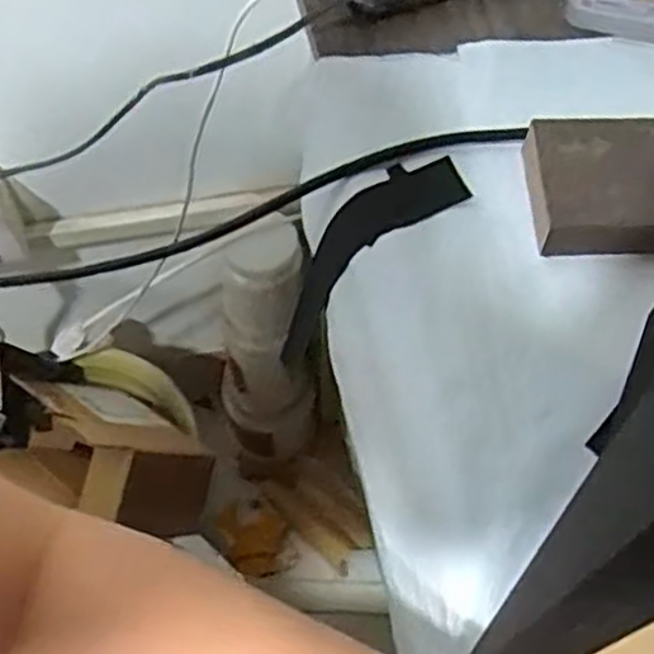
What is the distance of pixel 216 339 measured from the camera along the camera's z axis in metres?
1.04

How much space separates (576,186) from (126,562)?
269mm

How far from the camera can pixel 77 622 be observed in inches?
11.01

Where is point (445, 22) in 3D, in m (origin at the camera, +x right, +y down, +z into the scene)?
(0.072, -0.186, 0.512)

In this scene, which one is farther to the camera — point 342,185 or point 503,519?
point 342,185

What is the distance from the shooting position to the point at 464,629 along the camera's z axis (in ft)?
1.15

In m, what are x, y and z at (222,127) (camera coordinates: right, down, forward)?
(-0.085, -0.163, 0.698)

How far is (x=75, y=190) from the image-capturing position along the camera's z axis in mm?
790

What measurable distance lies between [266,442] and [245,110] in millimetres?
530

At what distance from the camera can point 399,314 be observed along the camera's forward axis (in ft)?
1.37

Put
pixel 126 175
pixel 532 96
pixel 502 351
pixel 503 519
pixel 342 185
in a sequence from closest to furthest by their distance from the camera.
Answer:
pixel 503 519
pixel 502 351
pixel 342 185
pixel 532 96
pixel 126 175

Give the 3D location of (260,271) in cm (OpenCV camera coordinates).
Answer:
(-6.1, -5.2, 79.7)

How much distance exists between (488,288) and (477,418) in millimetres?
68

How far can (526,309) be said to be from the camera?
41.1cm

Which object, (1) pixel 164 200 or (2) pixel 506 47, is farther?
(1) pixel 164 200

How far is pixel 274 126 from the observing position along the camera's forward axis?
0.67 meters

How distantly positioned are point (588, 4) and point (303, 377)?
1.927ft

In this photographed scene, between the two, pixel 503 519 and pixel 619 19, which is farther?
pixel 619 19

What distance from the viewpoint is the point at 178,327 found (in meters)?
1.02

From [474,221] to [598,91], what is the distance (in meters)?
0.15

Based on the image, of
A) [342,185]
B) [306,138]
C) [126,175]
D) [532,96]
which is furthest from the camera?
[126,175]

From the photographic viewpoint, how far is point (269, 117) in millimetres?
668

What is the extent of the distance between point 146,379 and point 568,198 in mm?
585
